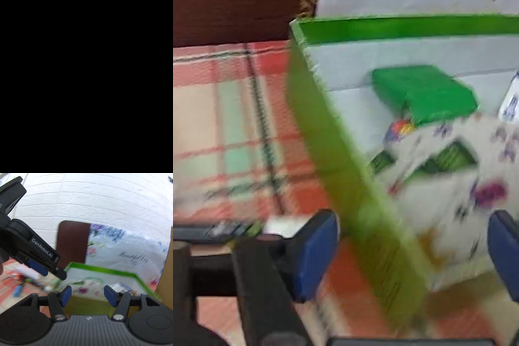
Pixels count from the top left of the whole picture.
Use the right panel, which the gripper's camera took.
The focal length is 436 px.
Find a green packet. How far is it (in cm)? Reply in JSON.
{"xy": [425, 91], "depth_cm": 32.0}
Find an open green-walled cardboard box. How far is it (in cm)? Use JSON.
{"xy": [329, 139], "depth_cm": 24.6}
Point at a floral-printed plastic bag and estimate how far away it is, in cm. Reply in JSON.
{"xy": [469, 184], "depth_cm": 22.9}
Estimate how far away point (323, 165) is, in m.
0.268
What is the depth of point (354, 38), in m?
0.322
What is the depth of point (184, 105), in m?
0.301
